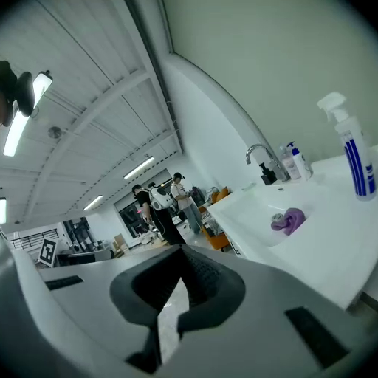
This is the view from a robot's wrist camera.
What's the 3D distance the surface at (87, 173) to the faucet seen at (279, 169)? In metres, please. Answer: ~3.931 m
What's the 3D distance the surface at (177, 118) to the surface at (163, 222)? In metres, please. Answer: ~2.224 m
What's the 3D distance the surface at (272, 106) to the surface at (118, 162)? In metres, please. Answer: ~3.698 m
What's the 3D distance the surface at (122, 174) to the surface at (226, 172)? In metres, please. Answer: ~3.667 m
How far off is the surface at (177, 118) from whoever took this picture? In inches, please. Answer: ~88.8 in
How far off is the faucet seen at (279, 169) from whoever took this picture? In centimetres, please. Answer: ~48.9 cm
